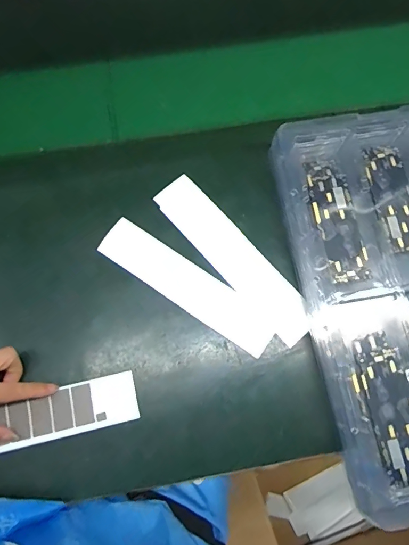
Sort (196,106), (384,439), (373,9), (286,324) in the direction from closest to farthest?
1. (384,439)
2. (286,324)
3. (196,106)
4. (373,9)

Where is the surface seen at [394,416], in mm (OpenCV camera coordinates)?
(183, 139, 382)

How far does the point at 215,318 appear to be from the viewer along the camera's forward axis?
0.431 metres

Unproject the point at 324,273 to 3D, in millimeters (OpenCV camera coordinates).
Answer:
(127, 1, 421)

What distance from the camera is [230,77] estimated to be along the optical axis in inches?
19.71

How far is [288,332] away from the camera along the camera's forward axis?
0.432 metres

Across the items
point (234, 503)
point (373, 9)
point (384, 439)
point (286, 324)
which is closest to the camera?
point (384, 439)

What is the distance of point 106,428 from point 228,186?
0.301 meters

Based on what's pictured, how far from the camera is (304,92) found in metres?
0.482

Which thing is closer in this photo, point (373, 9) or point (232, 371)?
point (232, 371)

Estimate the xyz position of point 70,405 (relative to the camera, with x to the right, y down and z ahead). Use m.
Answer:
(-0.138, 0.137, 0.409)

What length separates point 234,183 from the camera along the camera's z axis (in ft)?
1.570

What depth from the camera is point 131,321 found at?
1.431 feet

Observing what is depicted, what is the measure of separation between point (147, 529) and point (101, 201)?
336mm

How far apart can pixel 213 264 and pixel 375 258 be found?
0.175 metres

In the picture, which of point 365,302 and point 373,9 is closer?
point 365,302

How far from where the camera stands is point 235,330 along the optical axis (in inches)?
16.86

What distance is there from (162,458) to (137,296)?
0.169 m

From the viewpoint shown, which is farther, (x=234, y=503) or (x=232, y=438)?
(x=234, y=503)

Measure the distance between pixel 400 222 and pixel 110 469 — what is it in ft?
1.312

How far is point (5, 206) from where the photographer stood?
1.533 ft

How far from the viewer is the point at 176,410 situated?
0.414 metres

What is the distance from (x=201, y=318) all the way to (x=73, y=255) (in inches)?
6.40
